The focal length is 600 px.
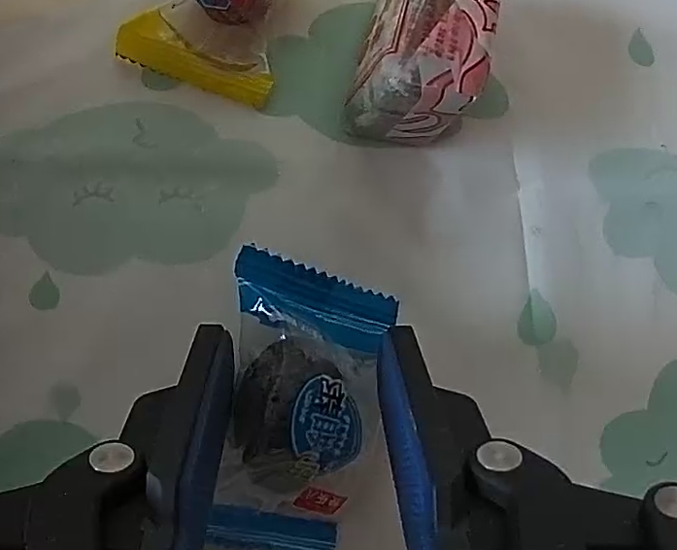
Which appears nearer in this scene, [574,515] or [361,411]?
[574,515]

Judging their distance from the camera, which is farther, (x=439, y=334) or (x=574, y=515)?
(x=439, y=334)

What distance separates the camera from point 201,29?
0.136 meters

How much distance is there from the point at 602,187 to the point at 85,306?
0.455ft

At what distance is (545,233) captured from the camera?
0.494 ft

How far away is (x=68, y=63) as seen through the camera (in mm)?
138

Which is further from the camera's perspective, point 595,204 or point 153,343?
point 595,204

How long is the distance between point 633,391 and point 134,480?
0.129m

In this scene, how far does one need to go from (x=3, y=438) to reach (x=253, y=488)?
59mm

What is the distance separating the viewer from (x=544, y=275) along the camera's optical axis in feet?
0.486

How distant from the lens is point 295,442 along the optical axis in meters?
0.111

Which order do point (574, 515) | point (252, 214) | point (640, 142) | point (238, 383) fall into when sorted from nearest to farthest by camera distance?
point (574, 515)
point (238, 383)
point (252, 214)
point (640, 142)

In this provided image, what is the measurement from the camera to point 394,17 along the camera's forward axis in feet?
0.412

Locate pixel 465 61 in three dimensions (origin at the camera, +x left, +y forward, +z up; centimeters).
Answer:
(-2.8, 12.2, 4.5)

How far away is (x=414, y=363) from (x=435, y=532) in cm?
3.6

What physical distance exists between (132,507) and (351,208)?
0.090m

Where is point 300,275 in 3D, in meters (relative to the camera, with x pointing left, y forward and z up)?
(0.008, 0.121, 0.000)

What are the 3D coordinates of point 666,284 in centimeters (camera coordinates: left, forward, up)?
(-9.4, 15.5, -0.5)

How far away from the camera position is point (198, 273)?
0.134 metres

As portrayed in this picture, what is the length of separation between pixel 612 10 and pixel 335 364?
0.150m

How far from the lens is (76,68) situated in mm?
138

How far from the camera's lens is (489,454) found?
0.260ft

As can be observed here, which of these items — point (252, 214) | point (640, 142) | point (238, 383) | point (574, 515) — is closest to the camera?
point (574, 515)
